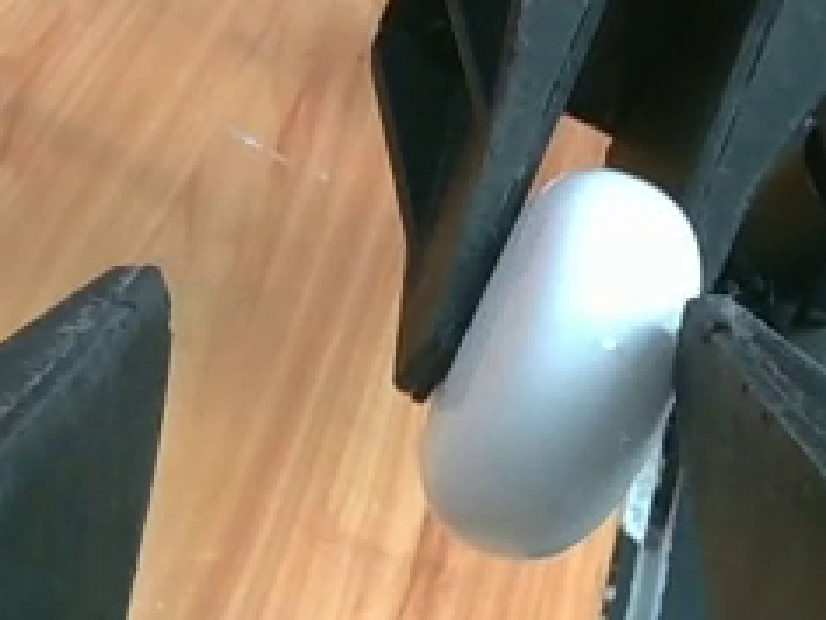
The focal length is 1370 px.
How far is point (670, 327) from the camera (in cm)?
15.5
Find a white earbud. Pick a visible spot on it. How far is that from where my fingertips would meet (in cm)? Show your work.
Where the fingertips would meet: pixel (410, 305), depth ≈ 14.9 cm
White earbud: pixel (547, 418), depth ≈ 15.2 cm
Forward = object depth - fingertip depth = 15.2 - 14.9 = 0.3 cm
Right of the fingertips ≈ 1.5 cm
Down from the fingertips ≈ 1.3 cm
Total distance = sqrt(forward^2 + right^2 + down^2) = sqrt(0.3^2 + 1.5^2 + 1.3^2) = 2.0 cm
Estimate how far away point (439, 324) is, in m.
0.174
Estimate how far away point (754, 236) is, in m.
0.550
